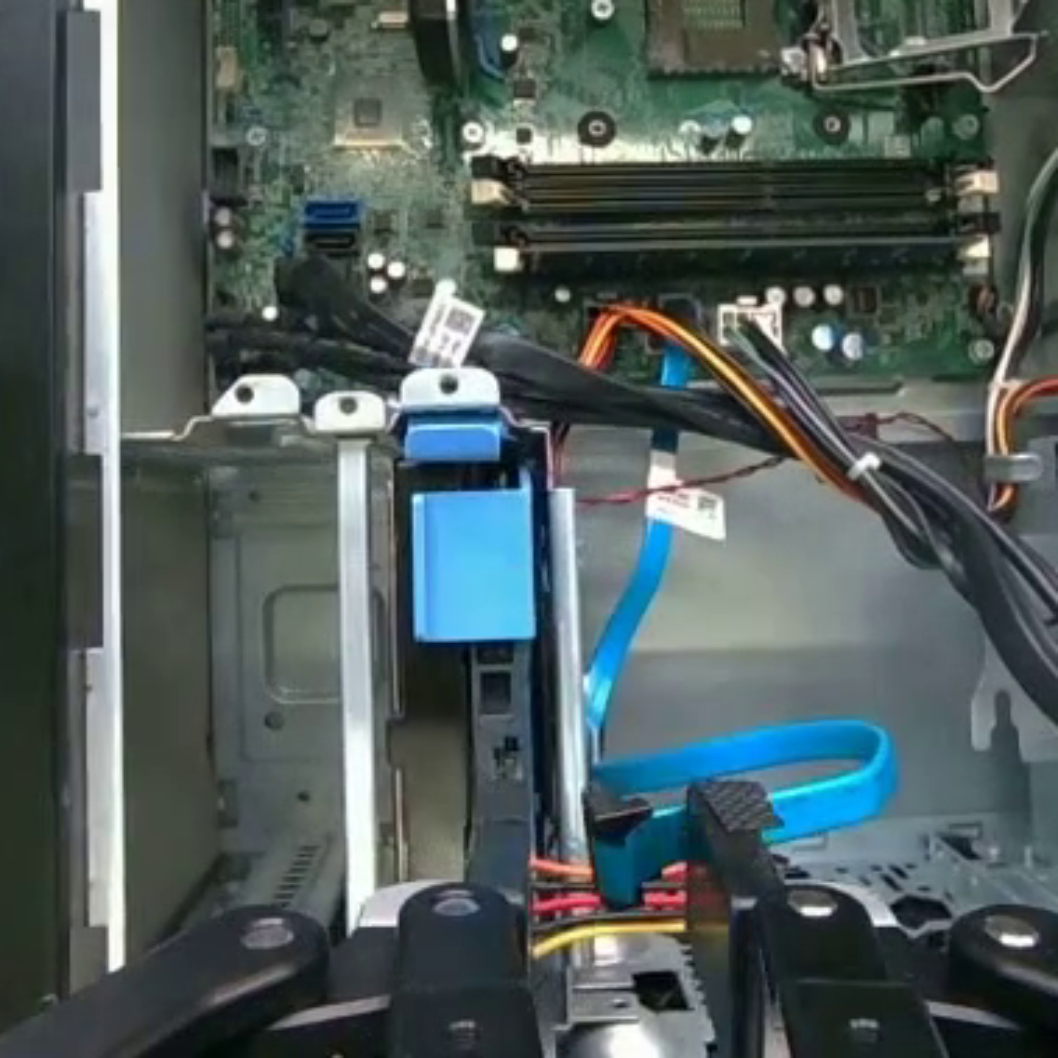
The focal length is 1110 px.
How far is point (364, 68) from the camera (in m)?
0.349
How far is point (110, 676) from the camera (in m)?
0.183
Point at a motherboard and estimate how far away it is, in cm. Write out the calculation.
Location: (601, 12)
Edges: (214, 47), (987, 52)
Size in the image = sqrt((987 - 214)^2 + (52 - 47)^2) = 773 px
Physical size: about 24.0 cm
Depth = focal length * physical size / size in the image = 1110 * 24.0 / 773 = 34.5 cm
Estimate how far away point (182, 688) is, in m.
0.305
